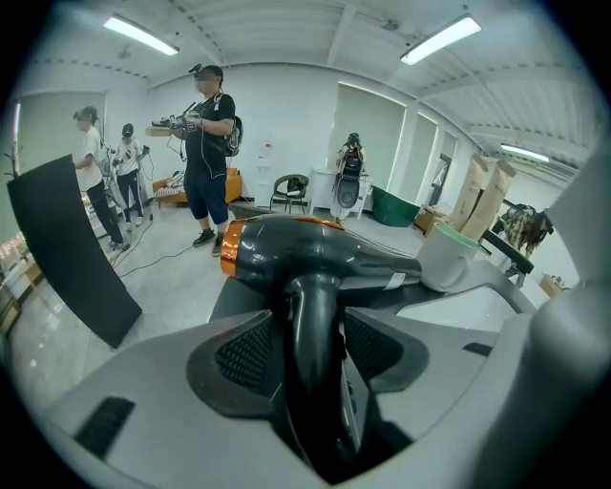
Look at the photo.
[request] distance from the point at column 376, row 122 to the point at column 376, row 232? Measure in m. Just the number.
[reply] 2.16
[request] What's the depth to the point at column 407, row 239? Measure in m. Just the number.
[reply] 2.20
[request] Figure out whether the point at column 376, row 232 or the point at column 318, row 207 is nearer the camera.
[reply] point at column 376, row 232
